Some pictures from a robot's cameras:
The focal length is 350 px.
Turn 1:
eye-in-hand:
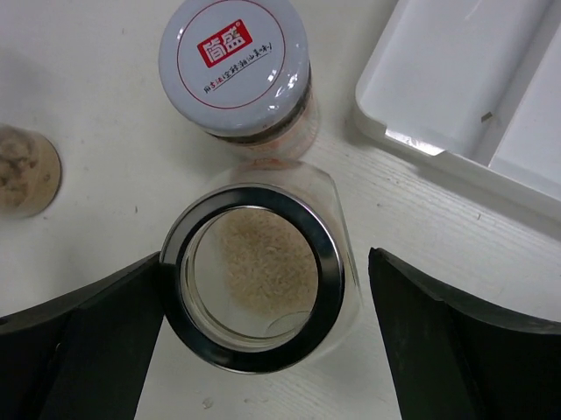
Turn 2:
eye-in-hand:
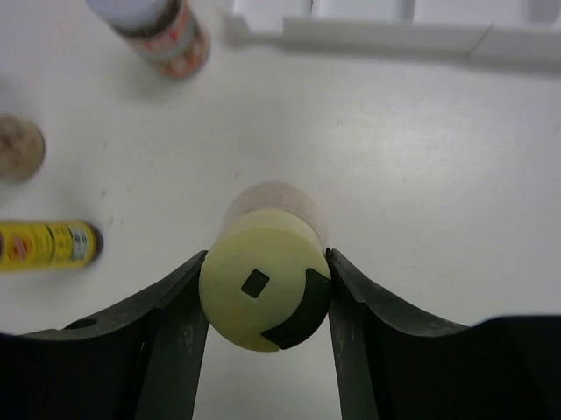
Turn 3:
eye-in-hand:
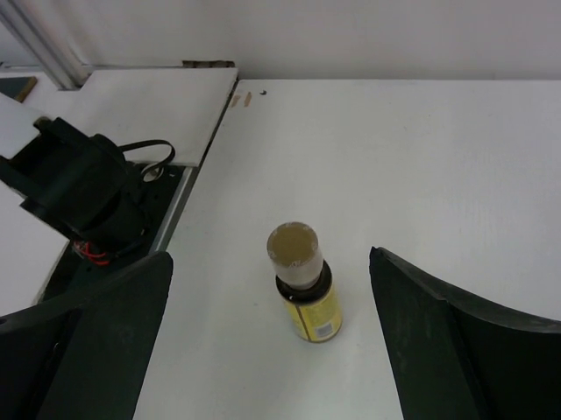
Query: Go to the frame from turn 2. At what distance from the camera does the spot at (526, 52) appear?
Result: 0.269 metres.
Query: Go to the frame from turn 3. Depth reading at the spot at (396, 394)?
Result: 0.266 metres.
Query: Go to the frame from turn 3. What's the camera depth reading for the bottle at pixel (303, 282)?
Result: 0.197 metres.
